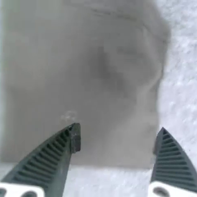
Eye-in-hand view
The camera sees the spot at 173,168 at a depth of 89 mm.
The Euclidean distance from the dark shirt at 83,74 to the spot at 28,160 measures 113 mm.
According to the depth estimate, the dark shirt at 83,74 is 187 mm from the camera.
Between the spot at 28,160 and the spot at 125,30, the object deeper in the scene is the spot at 125,30.
